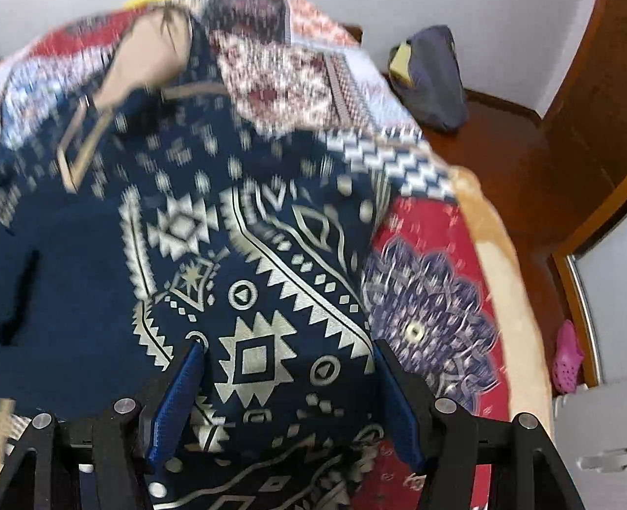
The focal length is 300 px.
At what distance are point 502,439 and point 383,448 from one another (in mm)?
69

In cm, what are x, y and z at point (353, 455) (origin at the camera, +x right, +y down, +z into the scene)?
(2.0, 8.9, 11.3)

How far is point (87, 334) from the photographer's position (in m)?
0.127

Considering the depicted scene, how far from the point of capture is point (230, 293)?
0.116m

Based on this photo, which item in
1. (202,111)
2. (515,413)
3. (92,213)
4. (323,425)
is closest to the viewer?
(323,425)

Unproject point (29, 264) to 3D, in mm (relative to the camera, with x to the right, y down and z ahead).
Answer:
(-187, 3, 134)

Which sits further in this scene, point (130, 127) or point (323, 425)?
point (130, 127)

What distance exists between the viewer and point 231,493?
0.331 ft

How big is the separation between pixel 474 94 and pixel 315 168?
1.656m

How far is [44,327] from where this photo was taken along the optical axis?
121mm

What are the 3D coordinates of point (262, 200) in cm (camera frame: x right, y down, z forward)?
(-2.9, -3.2, 17.0)

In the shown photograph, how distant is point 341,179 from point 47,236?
0.644 feet

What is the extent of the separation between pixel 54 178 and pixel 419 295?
0.876ft

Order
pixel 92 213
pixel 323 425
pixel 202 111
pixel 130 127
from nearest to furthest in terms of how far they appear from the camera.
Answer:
pixel 323 425, pixel 92 213, pixel 130 127, pixel 202 111

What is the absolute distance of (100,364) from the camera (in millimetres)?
121

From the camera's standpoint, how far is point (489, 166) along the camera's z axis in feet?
3.520

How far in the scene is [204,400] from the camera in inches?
3.86

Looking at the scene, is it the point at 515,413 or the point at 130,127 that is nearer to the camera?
the point at 515,413

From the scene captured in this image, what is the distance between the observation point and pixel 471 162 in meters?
1.065

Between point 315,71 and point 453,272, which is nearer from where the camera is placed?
point 453,272

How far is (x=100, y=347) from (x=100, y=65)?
0.471 m

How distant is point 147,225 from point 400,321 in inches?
6.01

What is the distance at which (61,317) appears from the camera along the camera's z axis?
0.126 meters
